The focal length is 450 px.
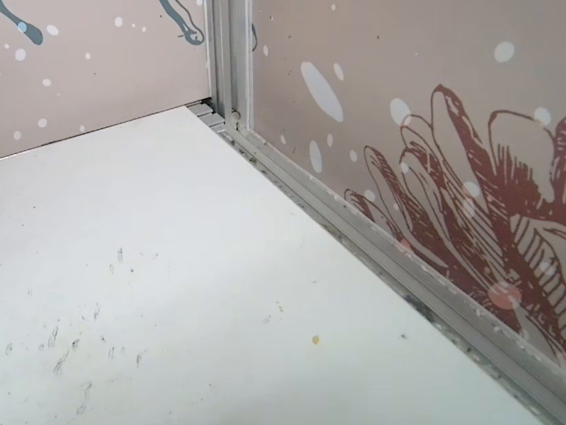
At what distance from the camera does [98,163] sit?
0.397 m

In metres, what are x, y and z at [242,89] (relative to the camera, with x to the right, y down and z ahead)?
(-0.050, -0.131, 0.522)

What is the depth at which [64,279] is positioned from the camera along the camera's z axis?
0.928 feet

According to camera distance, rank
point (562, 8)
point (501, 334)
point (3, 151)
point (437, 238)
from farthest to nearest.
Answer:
point (3, 151) → point (437, 238) → point (501, 334) → point (562, 8)

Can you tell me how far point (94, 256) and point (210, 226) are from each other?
0.087 meters

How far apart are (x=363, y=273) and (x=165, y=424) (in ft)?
0.496

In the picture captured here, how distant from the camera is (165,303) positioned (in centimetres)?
27.6

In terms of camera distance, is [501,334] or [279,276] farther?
[501,334]

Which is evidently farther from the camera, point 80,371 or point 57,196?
point 57,196

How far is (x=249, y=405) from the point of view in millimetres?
229

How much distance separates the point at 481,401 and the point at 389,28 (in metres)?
0.222

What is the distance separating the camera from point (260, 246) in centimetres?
32.1

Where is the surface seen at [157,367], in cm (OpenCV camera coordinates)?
(-6.9, 7.9, 24.0)

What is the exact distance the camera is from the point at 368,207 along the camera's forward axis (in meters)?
0.419

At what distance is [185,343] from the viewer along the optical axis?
0.832 ft

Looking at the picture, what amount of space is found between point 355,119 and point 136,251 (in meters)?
0.206

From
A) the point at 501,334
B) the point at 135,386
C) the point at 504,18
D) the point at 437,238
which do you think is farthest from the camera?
the point at 437,238

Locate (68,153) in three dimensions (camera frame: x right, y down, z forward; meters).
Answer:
(-0.210, -0.054, 0.410)

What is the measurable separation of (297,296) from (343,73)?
188 mm

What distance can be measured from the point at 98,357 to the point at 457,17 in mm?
276

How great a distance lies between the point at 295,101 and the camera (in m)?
0.460

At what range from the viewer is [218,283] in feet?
0.955

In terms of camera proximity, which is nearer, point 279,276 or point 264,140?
point 279,276
